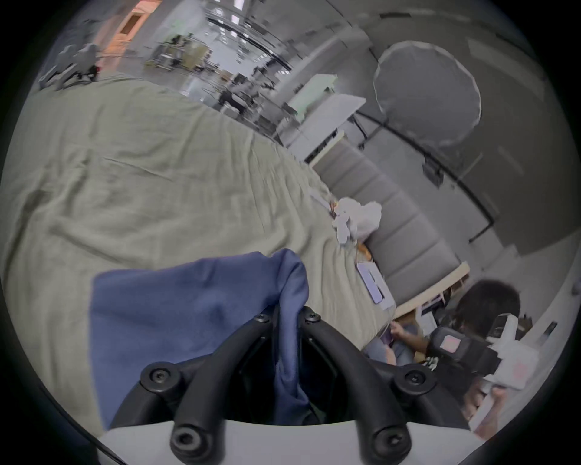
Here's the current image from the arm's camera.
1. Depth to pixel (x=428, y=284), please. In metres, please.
I'd say 0.574 m.
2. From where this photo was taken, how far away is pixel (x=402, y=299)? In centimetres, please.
That's 64.2 cm.
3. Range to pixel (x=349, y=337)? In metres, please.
Looks like 0.317 m.
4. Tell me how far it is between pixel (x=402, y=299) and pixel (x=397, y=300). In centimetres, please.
I get 2.7 cm.
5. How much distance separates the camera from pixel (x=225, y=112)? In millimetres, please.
Maybe 2526 mm.
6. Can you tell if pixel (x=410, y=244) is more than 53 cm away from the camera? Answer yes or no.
yes
